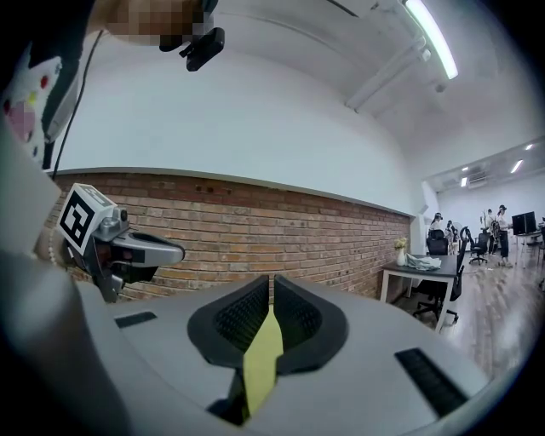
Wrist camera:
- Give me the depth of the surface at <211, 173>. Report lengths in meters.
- About 0.638 meters
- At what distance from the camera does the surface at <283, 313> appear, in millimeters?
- About 89 millimeters
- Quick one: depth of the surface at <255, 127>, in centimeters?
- About 76.6 centimeters
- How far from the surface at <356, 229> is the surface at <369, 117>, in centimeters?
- About 191.2 centimeters
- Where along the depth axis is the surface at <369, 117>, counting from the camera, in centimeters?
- About 152.7 centimeters
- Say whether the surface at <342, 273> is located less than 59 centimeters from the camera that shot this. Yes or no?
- No
